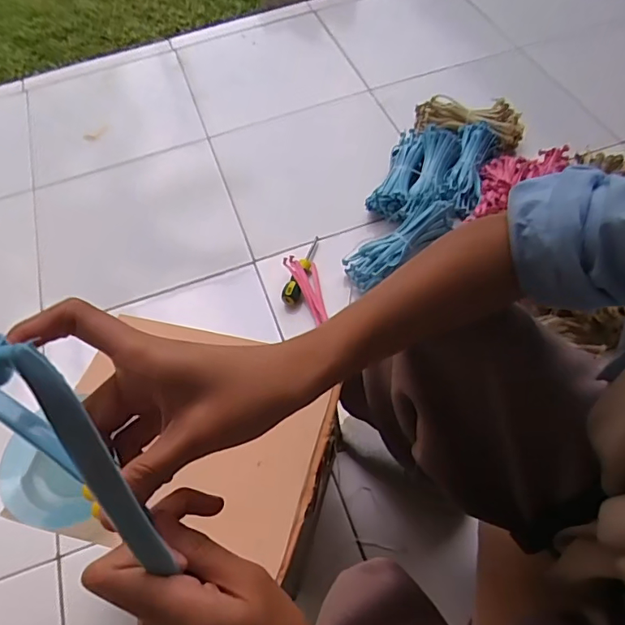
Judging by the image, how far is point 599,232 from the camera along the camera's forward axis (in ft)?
0.907

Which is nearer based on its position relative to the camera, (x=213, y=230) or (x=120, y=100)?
(x=120, y=100)

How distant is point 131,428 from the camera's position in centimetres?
25.1

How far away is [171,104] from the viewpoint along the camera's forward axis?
1.347 meters

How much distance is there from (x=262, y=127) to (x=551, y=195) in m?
0.965

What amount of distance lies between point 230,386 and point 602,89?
157.5 cm

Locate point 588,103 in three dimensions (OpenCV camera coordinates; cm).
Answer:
(76.9, -57.8, 140.4)

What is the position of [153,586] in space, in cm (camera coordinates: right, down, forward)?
(-6.3, 10.9, 19.4)

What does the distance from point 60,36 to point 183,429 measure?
203.5 centimetres

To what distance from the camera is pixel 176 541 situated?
0.713 feet

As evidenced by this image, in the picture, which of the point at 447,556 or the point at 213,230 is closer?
the point at 447,556

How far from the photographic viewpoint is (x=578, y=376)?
386 millimetres

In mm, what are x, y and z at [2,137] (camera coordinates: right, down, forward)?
(-799, -448, 1336)

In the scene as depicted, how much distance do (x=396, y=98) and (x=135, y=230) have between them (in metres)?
0.807

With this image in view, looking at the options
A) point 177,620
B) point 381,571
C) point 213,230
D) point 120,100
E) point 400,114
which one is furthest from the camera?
point 213,230

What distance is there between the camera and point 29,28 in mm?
1851

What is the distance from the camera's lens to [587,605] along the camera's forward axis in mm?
369

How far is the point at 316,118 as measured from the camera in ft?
3.856

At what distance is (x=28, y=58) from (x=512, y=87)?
1.572 m

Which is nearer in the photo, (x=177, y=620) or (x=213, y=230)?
(x=177, y=620)

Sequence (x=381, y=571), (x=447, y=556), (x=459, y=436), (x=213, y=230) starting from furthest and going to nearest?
(x=213, y=230)
(x=447, y=556)
(x=459, y=436)
(x=381, y=571)

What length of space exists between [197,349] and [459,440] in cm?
26.7

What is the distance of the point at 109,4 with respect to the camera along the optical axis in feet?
6.306
